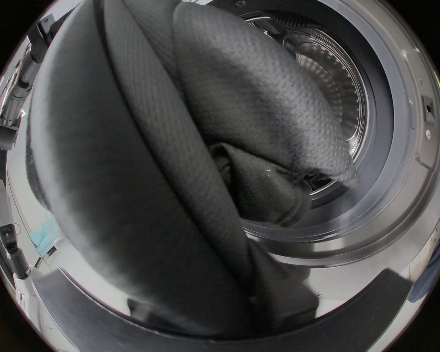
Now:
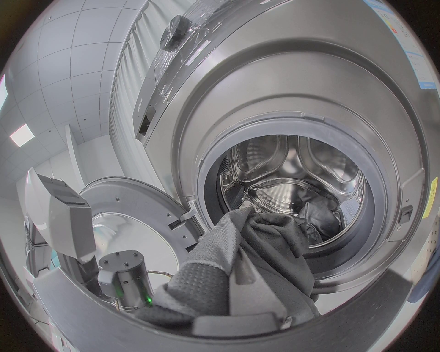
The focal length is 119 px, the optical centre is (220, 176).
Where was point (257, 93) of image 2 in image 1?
out of view
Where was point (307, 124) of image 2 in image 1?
moved
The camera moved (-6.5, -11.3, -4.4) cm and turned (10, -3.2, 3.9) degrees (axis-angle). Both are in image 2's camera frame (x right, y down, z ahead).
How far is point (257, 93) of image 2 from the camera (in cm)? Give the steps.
Same point in image 1: out of view, so can't triangulate
Depth ≈ 10.6 cm
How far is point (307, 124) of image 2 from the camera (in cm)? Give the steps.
Same point in image 1: it moved, so can't triangulate
Depth ≈ 8.6 cm
